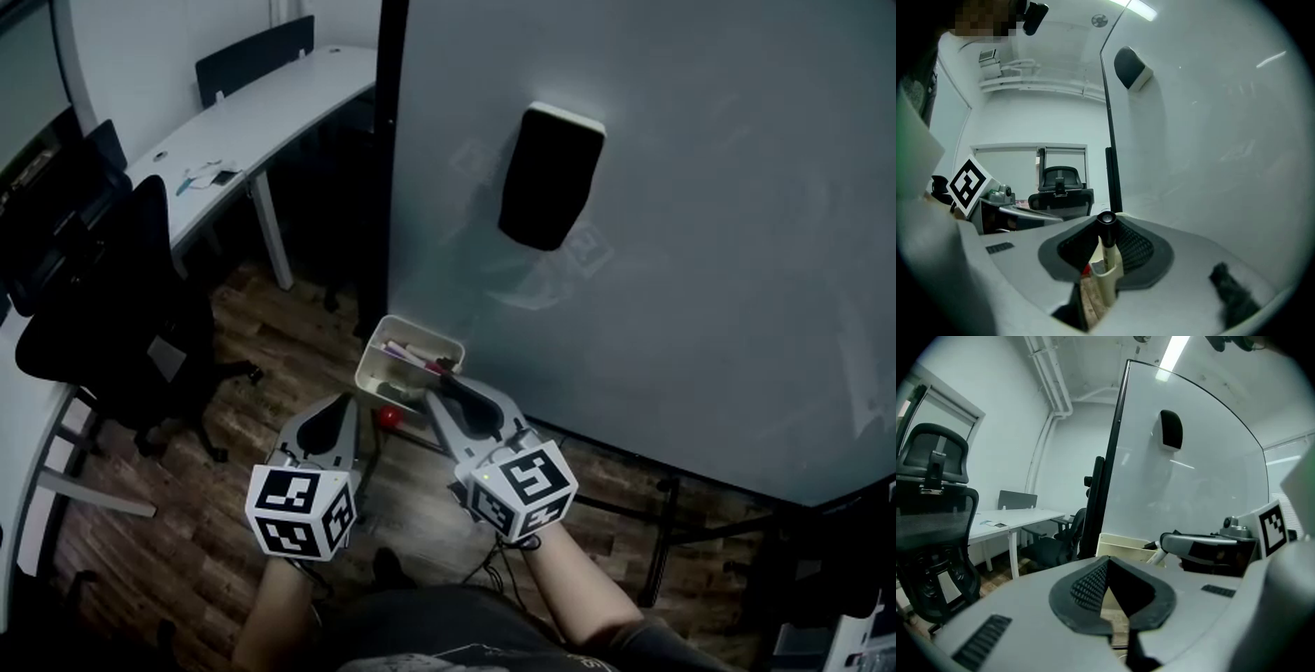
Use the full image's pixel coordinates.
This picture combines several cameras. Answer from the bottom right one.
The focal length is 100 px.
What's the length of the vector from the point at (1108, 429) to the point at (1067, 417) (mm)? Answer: 989
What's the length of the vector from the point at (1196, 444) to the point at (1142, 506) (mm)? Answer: 262
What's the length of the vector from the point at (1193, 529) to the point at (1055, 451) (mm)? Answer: 2317
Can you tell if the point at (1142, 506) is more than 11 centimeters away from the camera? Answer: Yes
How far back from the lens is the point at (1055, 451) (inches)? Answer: 72.5
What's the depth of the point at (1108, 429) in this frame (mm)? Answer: 1757
